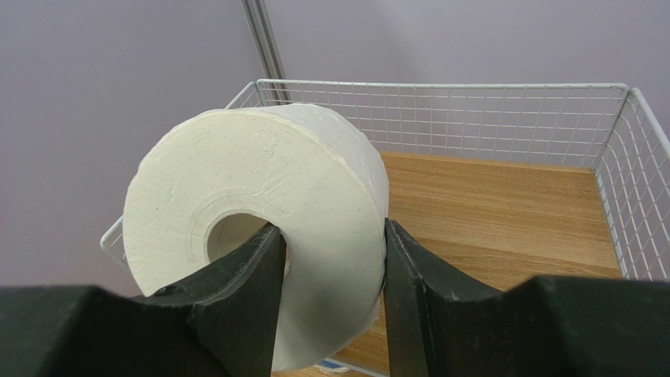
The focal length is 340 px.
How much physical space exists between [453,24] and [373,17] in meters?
0.12

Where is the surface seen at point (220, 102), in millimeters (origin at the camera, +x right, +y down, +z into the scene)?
(-221, -171, 676)

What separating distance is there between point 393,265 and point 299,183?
43mm

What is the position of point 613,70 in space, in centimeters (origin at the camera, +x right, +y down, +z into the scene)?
(31.4, -13.0, 37.2)

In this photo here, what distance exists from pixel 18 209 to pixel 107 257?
0.17 metres

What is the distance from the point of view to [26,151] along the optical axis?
460 mm

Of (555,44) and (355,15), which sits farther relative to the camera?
(355,15)

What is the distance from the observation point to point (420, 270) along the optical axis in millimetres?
87

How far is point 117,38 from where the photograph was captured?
0.50 metres

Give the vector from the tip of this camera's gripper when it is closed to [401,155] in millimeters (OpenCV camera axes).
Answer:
(67, -47, 167)

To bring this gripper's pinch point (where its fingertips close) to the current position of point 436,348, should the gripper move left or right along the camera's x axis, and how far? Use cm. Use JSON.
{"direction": "right", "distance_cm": 2.1}

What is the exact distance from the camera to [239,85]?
0.70 meters

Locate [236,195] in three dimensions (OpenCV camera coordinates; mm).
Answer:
(-35, 3, 126)

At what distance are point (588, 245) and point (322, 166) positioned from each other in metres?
0.20

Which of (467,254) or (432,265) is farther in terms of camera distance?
(467,254)

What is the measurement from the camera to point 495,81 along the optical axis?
0.46 m

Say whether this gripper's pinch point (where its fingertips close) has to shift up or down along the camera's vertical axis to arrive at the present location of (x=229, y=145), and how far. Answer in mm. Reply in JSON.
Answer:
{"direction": "up", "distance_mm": 32}

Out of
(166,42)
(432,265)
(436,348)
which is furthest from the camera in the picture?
(166,42)

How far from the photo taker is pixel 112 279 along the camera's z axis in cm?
62.4

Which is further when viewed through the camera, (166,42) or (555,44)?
(166,42)

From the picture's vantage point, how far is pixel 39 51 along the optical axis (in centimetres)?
43.6

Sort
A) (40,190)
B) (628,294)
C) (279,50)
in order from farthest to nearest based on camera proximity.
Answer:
(279,50) → (40,190) → (628,294)

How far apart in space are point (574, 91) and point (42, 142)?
62.3 centimetres

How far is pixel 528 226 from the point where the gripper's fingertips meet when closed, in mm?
165

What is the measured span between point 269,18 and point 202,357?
70.0 centimetres

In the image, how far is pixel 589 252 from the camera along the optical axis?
0.702 feet

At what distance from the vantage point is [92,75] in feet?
1.61
